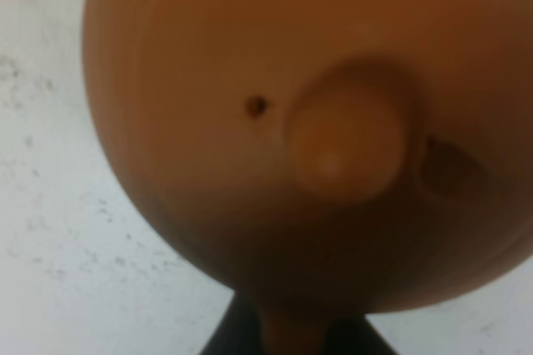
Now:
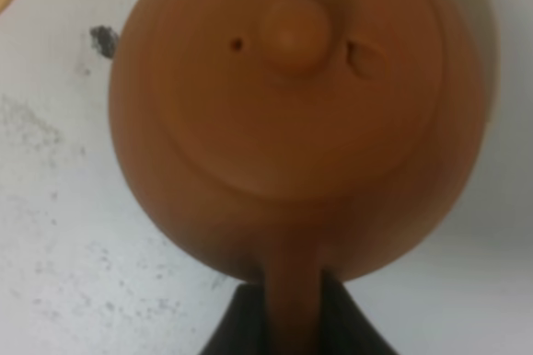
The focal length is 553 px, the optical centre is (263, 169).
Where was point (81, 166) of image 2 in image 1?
[52, 104]
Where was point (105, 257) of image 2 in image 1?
[103, 209]
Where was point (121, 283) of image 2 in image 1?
[128, 236]
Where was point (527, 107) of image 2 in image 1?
out of view
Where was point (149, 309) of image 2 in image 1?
[164, 261]
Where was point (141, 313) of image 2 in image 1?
[156, 266]
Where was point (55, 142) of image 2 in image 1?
[14, 76]
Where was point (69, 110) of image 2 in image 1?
[21, 33]
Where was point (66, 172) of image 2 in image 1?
[36, 112]
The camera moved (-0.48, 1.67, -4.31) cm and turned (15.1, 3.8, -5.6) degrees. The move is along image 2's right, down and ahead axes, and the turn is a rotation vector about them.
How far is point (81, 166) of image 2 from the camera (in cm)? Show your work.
Same point in image 1: (52, 104)
Lens distortion: small
Corrected for the turn = (52, 104) rotated by (-15.1, -3.8, 5.6) degrees = (9, 228)
Shift in x = 9 - 81 = -72 px
Pixels from centre = 9 - 263 = -254 px
Depth = (focal length × move right - pixels from centre × move ahead) / shift = (553 × (-0.48) - (-254) × (-4.31)) / (-72) = (-265.44 - 1094.74) / (-72) = -1360.18 / (-72) = 18.9 cm
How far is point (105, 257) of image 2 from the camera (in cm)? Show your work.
Same point in image 1: (103, 209)
Lens distortion: small
Corrected for the turn = (103, 209) rotated by (-15.1, -3.8, 5.6) degrees = (42, 345)
Shift in y = 345 - 257 = 88 px
Pixels from centre = 345 - 169 = 176 px
Depth = (focal length × move down - pixels from centre × move ahead) / shift = (553 × 1.67 - 176 × (-4.31)) / 88 = (923.51 - (-758.56)) / 88 = 1682.07 / 88 = 19.1 cm
